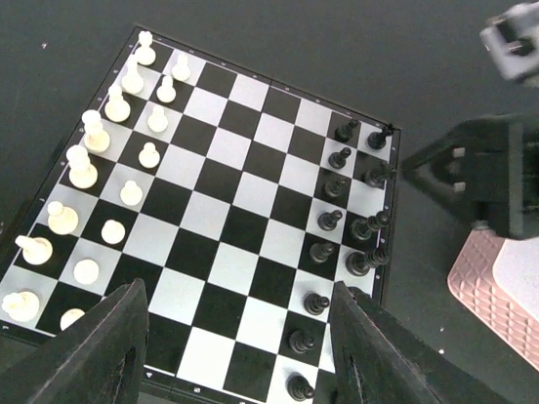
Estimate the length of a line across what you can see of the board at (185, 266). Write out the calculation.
Real span ≈ 26.4 cm
Edge pixels: (144, 372), (260, 75)
Apparent span = √((260 − 144)² + (372 − 75)²) = 319 px
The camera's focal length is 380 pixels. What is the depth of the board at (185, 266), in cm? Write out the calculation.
Depth = focal length × real span / apparent span = 380 × 26.4 / 319 = 31.4 cm
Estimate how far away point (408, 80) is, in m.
0.427
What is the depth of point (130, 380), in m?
0.082
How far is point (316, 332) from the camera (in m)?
0.280
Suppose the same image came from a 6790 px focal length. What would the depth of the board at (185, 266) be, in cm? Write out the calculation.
Depth = focal length × real span / apparent span = 6790 × 26.4 / 319 = 561.9 cm
